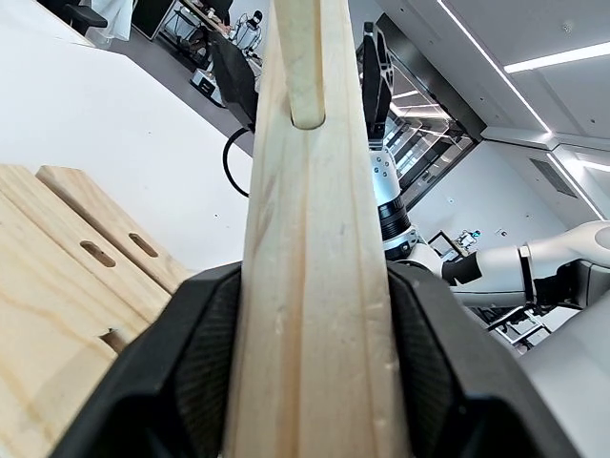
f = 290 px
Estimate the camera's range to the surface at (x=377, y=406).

About 0.07 m

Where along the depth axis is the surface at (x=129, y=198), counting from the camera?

About 0.33 m

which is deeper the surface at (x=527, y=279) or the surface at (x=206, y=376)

The surface at (x=527, y=279)

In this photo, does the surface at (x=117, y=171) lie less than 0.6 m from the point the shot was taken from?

Yes

